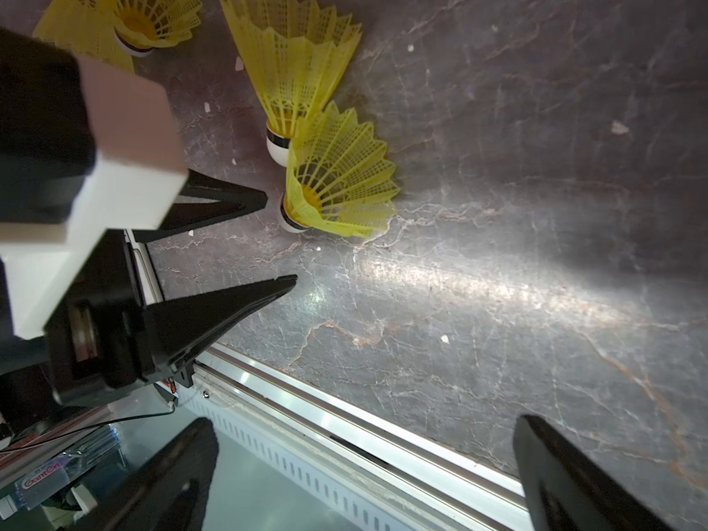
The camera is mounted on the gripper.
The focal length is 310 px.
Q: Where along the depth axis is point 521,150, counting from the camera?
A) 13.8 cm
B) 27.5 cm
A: A) 13.8 cm
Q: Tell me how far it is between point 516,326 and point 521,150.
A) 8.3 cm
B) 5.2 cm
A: A) 8.3 cm
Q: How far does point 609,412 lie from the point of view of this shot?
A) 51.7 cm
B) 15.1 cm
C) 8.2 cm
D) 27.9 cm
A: B) 15.1 cm
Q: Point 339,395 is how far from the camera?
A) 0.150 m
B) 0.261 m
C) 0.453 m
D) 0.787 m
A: B) 0.261 m
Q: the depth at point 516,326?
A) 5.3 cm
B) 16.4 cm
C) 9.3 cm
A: B) 16.4 cm
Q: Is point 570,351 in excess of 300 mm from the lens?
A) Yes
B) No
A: B) No
